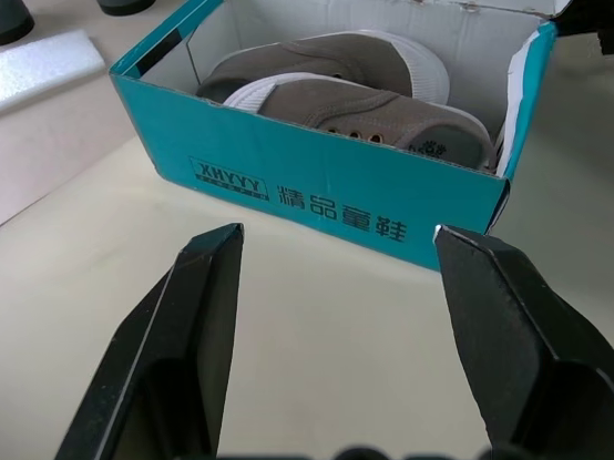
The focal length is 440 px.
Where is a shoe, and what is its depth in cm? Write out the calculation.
Pixel: (376, 59)
Edges: (216, 66), (445, 67)
Size in pixels = √((445 − 216)² + (67 − 66)²) = 229 px
Real size ≈ 14.5 cm
Depth = focal length × real size ÷ size in pixels = 440 × 14.5 ÷ 229 = 27.9 cm
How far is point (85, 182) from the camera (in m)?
0.32
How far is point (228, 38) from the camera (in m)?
0.33
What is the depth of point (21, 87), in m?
0.39
